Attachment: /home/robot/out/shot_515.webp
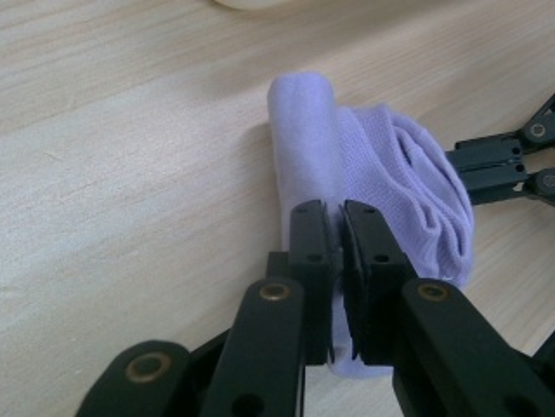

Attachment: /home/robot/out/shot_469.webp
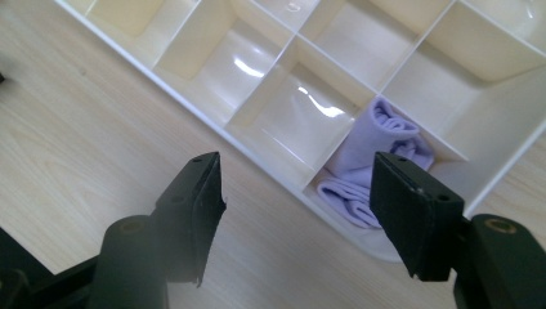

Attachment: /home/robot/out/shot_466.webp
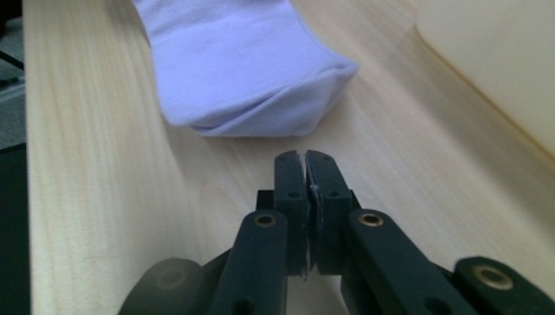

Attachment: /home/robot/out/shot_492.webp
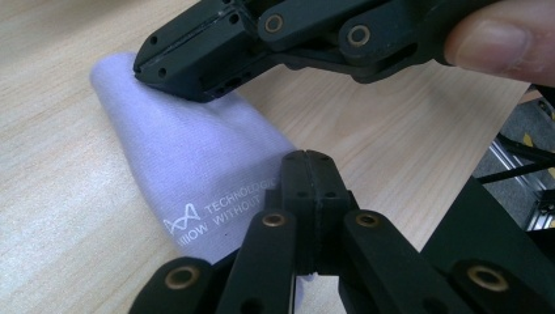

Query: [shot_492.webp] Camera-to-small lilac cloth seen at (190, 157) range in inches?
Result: approximately 3.5 inches
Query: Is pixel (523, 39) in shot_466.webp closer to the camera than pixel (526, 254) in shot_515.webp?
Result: yes
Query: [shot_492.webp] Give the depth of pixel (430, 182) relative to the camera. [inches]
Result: approximately 6.2 inches
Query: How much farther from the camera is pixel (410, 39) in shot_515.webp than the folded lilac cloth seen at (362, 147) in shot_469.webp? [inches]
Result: 1.4 inches
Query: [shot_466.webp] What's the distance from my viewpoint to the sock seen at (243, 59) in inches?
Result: approximately 5.4 inches
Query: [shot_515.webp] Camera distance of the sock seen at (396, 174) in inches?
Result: approximately 4.9 inches
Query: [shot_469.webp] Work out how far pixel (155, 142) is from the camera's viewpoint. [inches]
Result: approximately 8.7 inches
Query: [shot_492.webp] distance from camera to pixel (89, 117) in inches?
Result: approximately 4.3 inches
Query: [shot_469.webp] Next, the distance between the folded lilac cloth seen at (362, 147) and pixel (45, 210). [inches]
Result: approximately 10.2 inches
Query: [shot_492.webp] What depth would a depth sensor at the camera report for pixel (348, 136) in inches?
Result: approximately 5.8 inches
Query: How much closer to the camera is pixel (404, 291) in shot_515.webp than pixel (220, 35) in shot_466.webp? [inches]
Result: 3.3 inches
